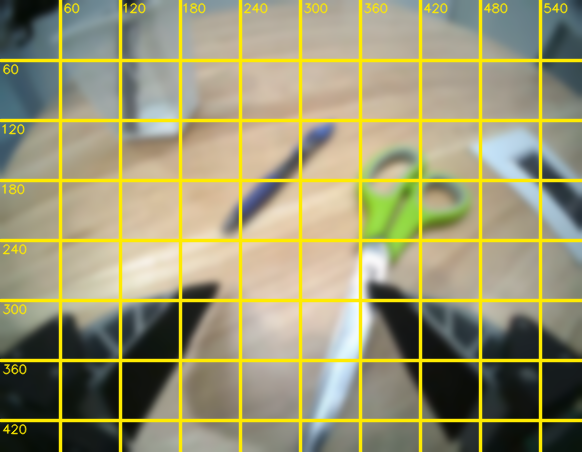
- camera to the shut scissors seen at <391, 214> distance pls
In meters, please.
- 0.149m
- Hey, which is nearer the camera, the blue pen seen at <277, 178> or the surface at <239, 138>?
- the blue pen seen at <277, 178>
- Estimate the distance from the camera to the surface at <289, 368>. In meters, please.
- 0.110m
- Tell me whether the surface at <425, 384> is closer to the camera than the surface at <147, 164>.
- yep
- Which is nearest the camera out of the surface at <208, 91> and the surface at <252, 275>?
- the surface at <252, 275>
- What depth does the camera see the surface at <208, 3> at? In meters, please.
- 1.396m
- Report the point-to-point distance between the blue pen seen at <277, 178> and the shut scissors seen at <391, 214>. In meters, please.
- 0.080m
